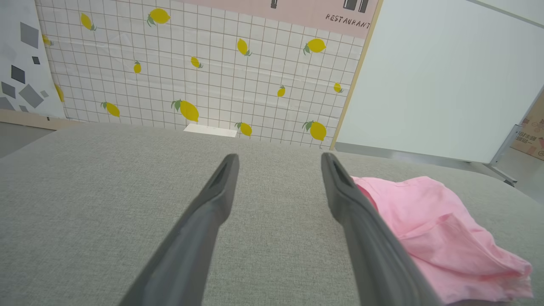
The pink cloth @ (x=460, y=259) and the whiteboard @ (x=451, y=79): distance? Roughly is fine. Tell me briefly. About 1155 mm apart.
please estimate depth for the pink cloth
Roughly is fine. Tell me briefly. 188 mm.
